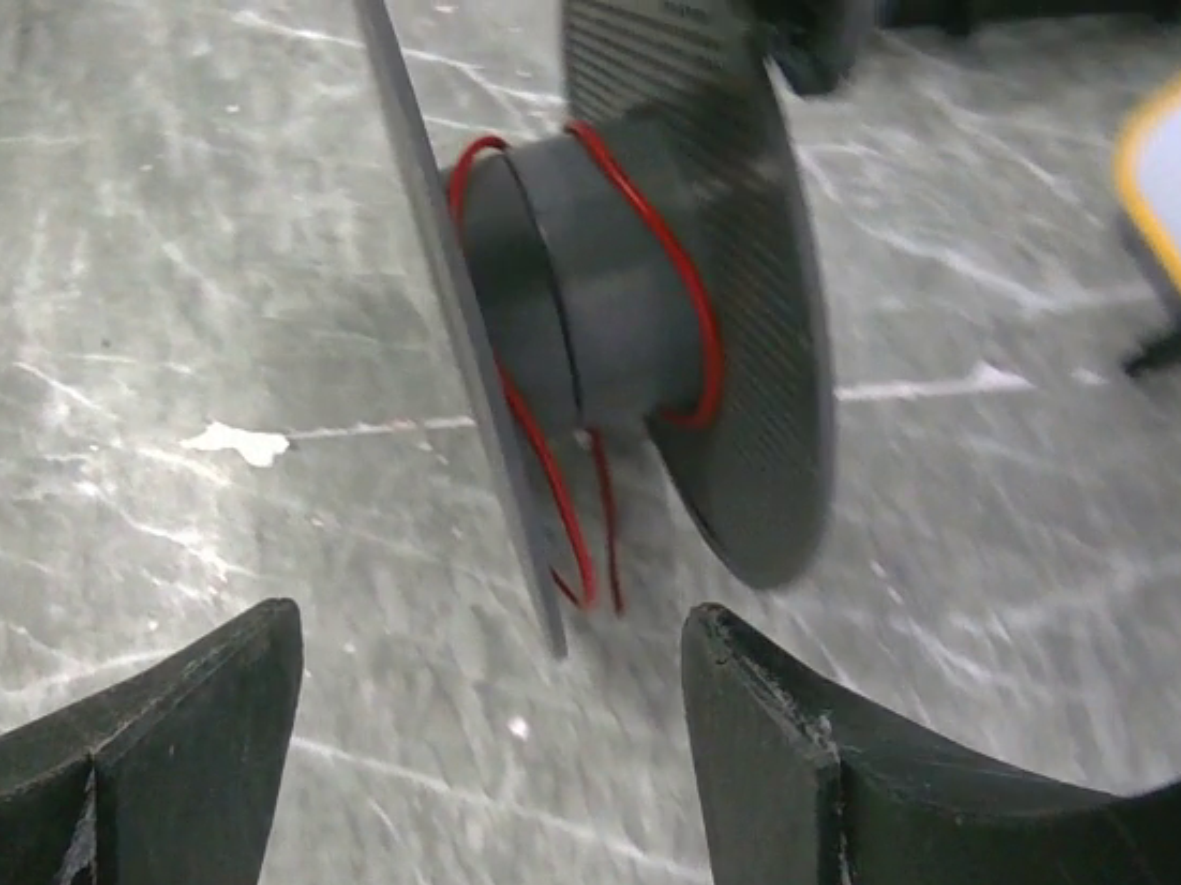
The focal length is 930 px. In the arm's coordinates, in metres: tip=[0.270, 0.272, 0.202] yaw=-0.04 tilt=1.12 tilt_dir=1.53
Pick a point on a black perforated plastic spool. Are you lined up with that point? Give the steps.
Black perforated plastic spool: pixel (659, 54)
Where the gripper would land, going straight down: (520, 697)
Error right in the image ≈ 0.036 m
Error up in the image ≈ 0.132 m
Image right, in the arm's axes = (cos(yaw), sin(yaw)) = (cos(-0.04), sin(-0.04)) = (0.999, -0.040)
Image up, in the arm's axes = (-sin(yaw), cos(yaw)) = (0.040, 0.999)
Move = error right × image right + error up × image up = 0.036 × (0.999, -0.040) + 0.132 × (0.040, 0.999) = (0.041, 0.130) m
New position = tip + move = (0.270, 0.272) + (0.041, 0.130) = (0.311, 0.402) m
Length of the move = √(0.041² + 0.130²) = 0.136 m
Lined up (within 0.02 m)? 0.136 ≥ 0.02, so no
